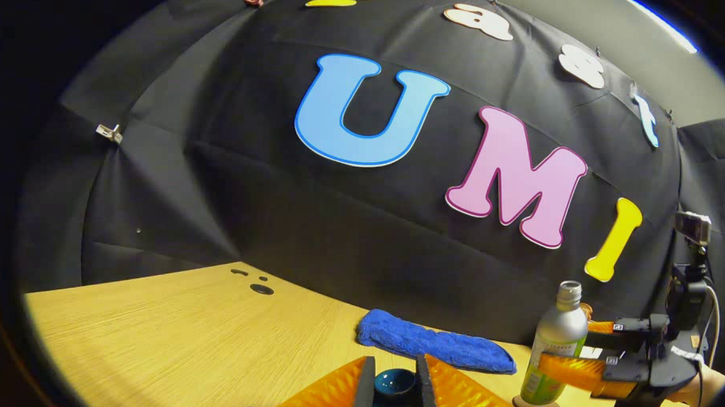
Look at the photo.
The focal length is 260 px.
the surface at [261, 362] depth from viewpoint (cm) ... 24
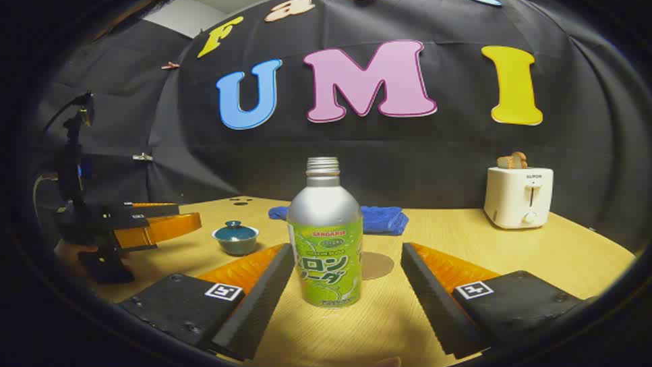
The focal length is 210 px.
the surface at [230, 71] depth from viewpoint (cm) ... 59
